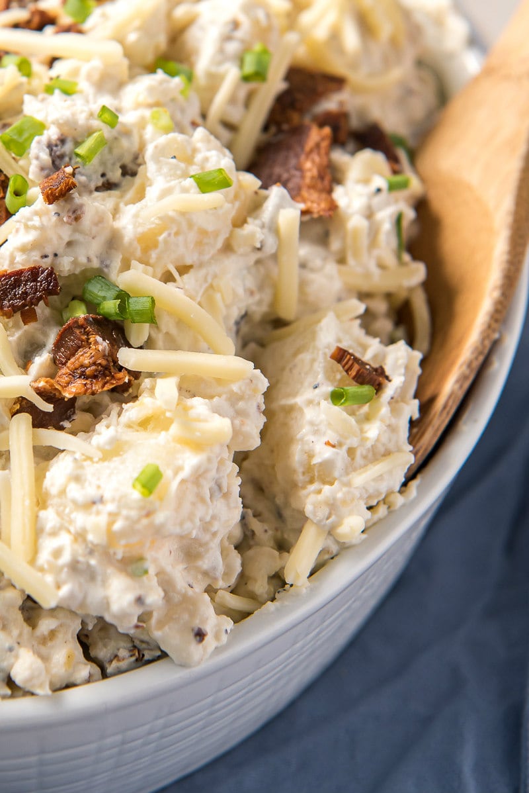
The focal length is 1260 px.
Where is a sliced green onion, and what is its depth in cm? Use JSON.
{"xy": [399, 235], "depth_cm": 24.5}
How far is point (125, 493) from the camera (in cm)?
18.9
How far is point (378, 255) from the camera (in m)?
0.24
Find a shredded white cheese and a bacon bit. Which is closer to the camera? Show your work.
Shredded white cheese: pixel (23, 488), depth ≈ 19.2 cm
Bacon bit: pixel (300, 167), depth ≈ 23.7 cm
Depths: 19.2 < 23.7
Answer: shredded white cheese
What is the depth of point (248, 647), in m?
0.20
